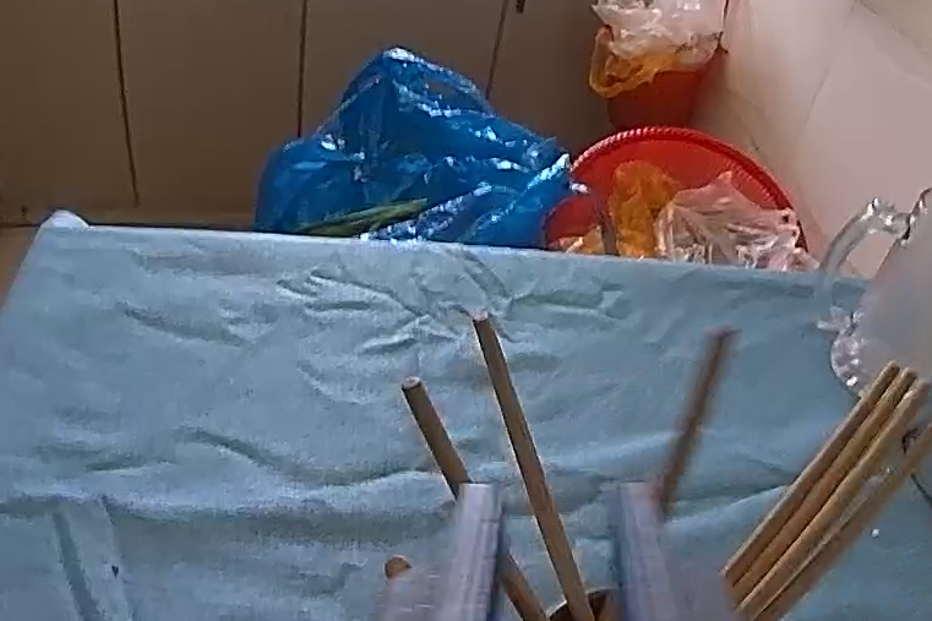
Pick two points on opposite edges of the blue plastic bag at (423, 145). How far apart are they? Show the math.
Real span ≈ 27.9 cm
Endpoints: (303, 138), (567, 155)
Span in pixels = √((567 - 303)² + (155 - 138)²) = 265 px
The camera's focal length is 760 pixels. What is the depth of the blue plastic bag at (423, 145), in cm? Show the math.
Depth = focal length · real span / span in pixels = 760 · 27.9 / 265 = 80.0 cm
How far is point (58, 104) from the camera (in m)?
1.213
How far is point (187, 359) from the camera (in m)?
0.409
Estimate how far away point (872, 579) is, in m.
0.409
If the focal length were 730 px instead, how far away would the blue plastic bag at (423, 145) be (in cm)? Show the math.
Depth = focal length · real span / span in pixels = 730 · 27.9 / 265 = 76.9 cm
